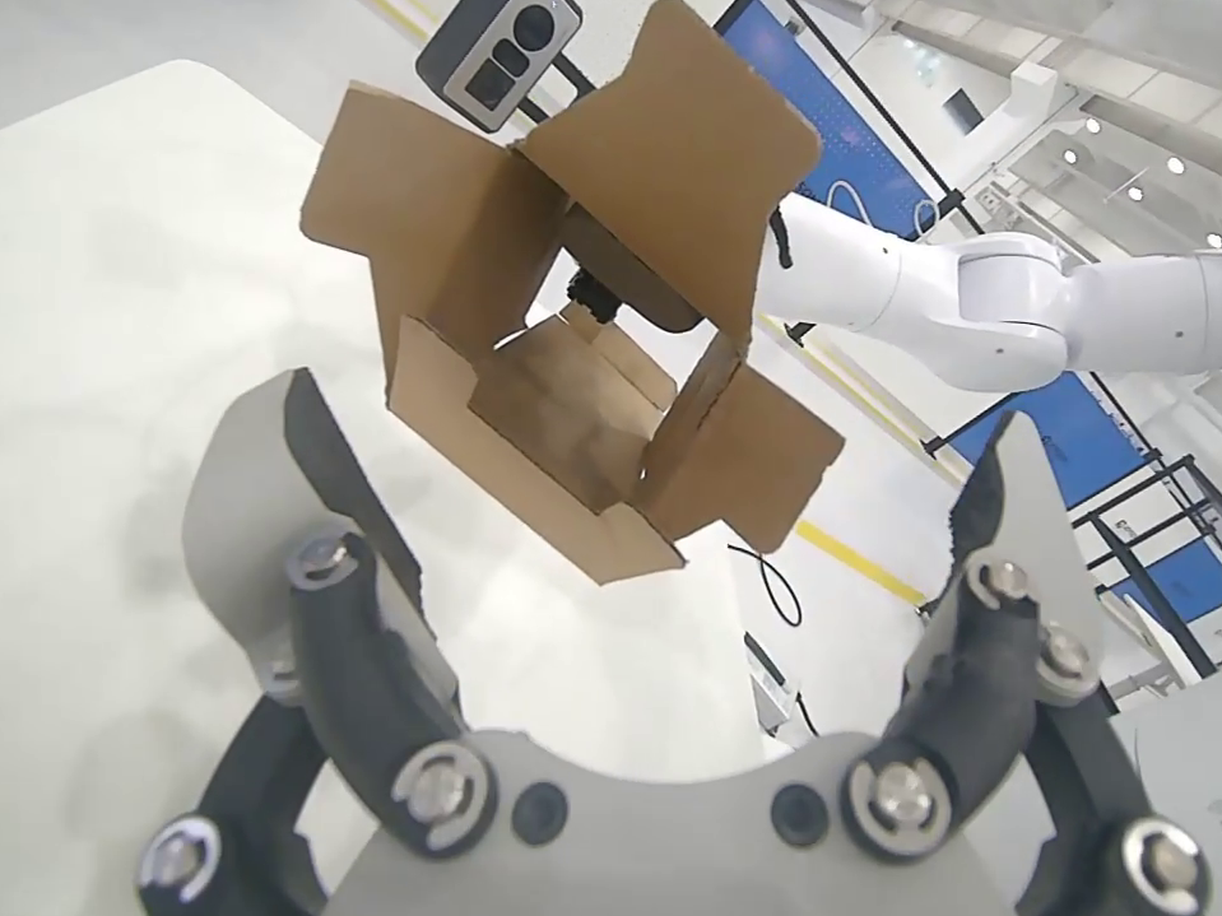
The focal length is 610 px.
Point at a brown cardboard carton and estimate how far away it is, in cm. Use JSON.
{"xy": [659, 180], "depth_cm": 12.1}
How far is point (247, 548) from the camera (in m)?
0.080
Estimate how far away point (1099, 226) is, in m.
5.261
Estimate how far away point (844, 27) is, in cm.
592.4
